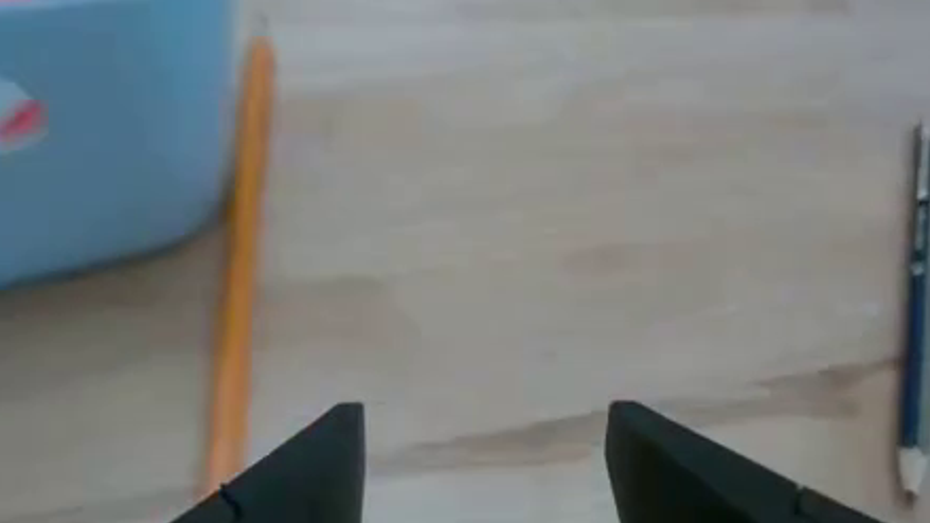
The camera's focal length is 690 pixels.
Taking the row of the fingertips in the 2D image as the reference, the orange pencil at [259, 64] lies above it.
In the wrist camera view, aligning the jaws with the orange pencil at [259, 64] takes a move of 2.4 in to the left and 2.2 in up.
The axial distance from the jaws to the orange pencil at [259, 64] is 4.7 in.
